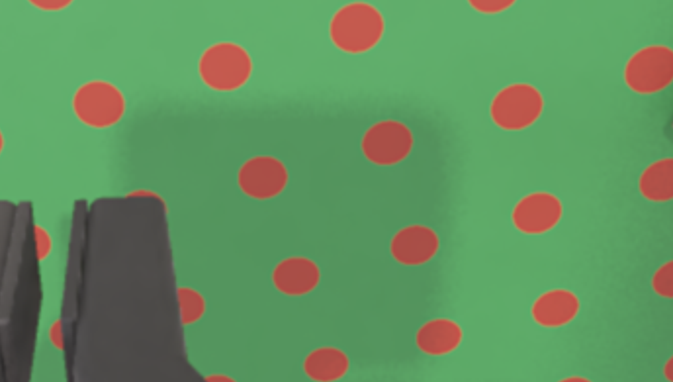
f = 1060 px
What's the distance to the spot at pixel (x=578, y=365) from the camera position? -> 0.208 metres
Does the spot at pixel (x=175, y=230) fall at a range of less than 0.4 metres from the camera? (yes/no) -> yes
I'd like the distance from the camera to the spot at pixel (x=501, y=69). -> 0.174 metres
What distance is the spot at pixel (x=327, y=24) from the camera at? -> 0.166 metres
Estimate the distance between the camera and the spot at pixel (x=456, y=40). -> 0.170 metres
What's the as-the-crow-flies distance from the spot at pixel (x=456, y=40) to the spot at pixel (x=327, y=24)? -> 0.021 metres
